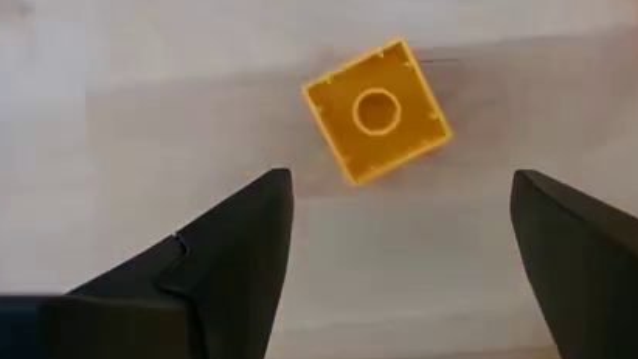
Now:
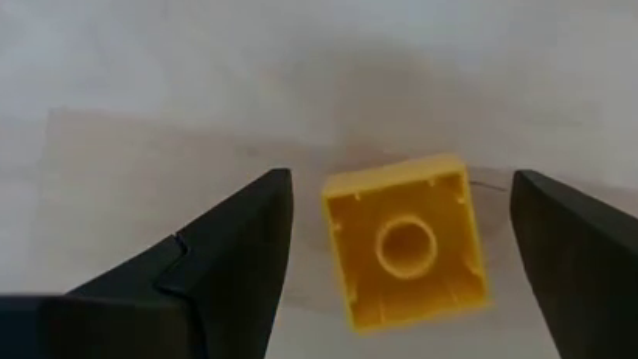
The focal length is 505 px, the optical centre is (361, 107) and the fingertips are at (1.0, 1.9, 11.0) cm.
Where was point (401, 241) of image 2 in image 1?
[371, 108]
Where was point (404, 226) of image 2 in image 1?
[370, 95]
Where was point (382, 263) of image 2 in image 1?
[361, 128]
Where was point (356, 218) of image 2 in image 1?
[332, 98]
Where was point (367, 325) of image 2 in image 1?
[361, 175]
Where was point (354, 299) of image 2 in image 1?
[347, 160]
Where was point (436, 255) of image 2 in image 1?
[401, 112]
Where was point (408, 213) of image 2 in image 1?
[371, 85]
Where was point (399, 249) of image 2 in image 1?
[372, 114]
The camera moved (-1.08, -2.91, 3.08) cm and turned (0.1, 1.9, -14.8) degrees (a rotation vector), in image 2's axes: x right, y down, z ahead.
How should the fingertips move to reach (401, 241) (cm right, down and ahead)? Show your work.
Same point in image 1: (371, 108)
Lens distortion: small
Corrected for the turn = (371, 108) rotated by (-0.1, -1.9, 14.8) degrees = (354, 109)
Parallax in y = 109 − 241 = -132 px
Pixels from centre = 109 − 107 = 2 px
Depth = (focal length × move down − pixels from centre × move ahead) / parallax = (505 × (-2.91) − 2 × 3.08) / (-132) = (-1469.55 − 6.16) / (-132) = -1475.71 / (-132) = 11.2 cm
Right of the camera = (x − centre x) × depth / focal length = (401 − 361) × 11.2 / 505 = 0.9 cm
Down from the camera = (y − centre y) × depth / focal length = (241 − 107) × 11.2 / 505 = 3.0 cm
From the fingertips = (right, down, depth) − fingertips = (0.9, 3.0, 11.2) − (1.0, 1.9, 11.0) = (-0.1, 1.1, 0.2) cm
Between the fingers? maybe
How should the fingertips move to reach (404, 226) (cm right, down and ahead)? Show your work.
Same point in image 1: (370, 95)
Lens distortion: small
Corrected for the turn = (370, 95) rotated by (-0.1, -1.9, 14.8) degrees = (356, 96)
Parallax in y = 96 − 226 = -130 px
Pixels from centre = 96 − 107 = -11 px
Depth = (focal length × move down − pixels from centre × move ahead) / parallax = (505 × (-2.91) − (-11) × 3.08) / (-130) = (-1469.55 − (-33.88)) / (-130) = -1435.67 / (-130) = 11.0 cm
Right of the camera = (x − centre x) × depth / focal length = (404 − 361) × 11.0 / 505 = 0.9 cm
Down from the camera = (y − centre y) × depth / focal length = (226 − 107) × 11.0 / 505 = 2.6 cm
From the fingertips = (right, down, depth) − fingertips = (0.9, 2.6, 11.0) − (1.0, 1.9, 11.0) = (-0.1, 0.7, 0.0) cm
Between the fingers? yes
